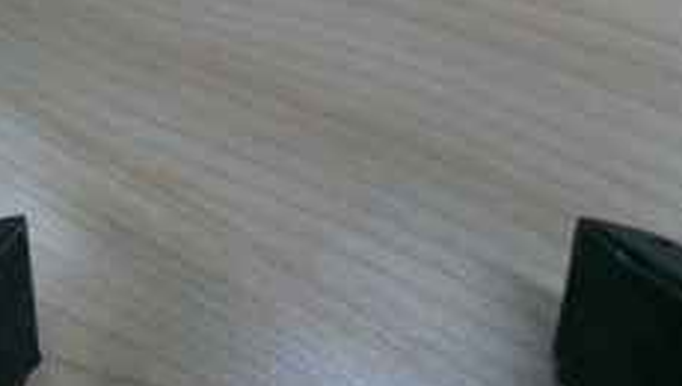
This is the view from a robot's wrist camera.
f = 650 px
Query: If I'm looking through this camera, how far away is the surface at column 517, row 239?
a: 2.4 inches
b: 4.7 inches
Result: b
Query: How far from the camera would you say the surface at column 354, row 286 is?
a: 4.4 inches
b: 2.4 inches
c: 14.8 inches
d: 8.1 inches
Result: a
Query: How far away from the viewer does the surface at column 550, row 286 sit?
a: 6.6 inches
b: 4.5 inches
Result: b
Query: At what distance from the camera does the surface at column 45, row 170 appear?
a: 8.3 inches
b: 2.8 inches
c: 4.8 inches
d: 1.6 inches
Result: c
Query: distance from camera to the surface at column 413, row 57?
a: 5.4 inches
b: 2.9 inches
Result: a
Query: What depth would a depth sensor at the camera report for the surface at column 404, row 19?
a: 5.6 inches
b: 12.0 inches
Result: a
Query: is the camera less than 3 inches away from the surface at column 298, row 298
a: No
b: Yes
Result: a
